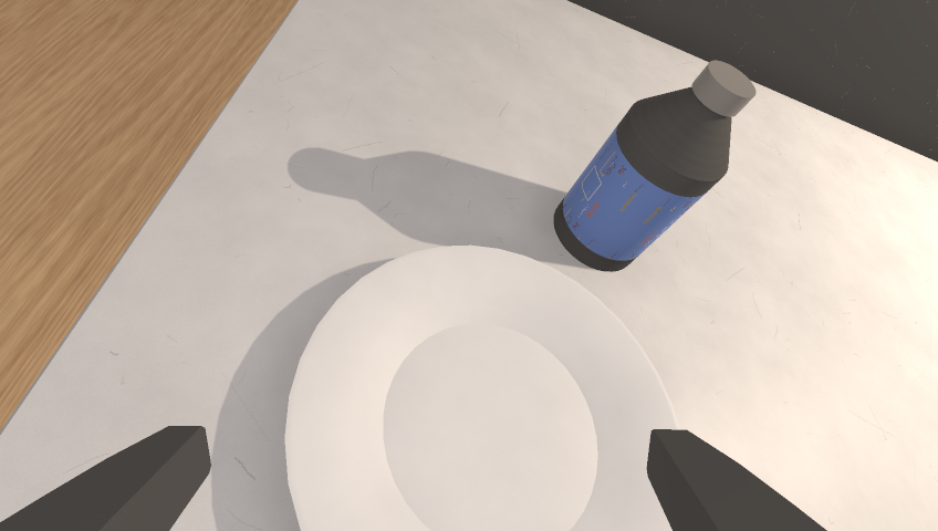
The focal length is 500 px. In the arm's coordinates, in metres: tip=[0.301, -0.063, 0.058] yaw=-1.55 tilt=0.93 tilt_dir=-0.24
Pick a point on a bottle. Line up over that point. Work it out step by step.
Bottle: pixel (652, 169)
Spot straight below the gripper: (353, 519)
Gap right in the image: about 0.134 m
Gap up in the image: about 0.178 m
Image right, in the arm's axes = (cos(yaw), sin(yaw)) = (cos(-1.55), sin(-1.55)) = (0.021, -1.000)
Image up, in the arm's axes = (-sin(yaw), cos(yaw)) = (1.000, 0.021)
Move = gap right * image right + gap up * image up = 0.134 * (0.021, -1.000) + 0.178 * (1.000, 0.021) = (0.181, -0.130) m
Goal = tip + move = (0.301, -0.063) + (0.181, -0.130) = (0.482, -0.193) m
Length of the move = sqrt(0.181^2 + (-0.130)^2) = 0.223 m
Lined up already (within 0.02 m)? 0.223 >= 0.02, so no
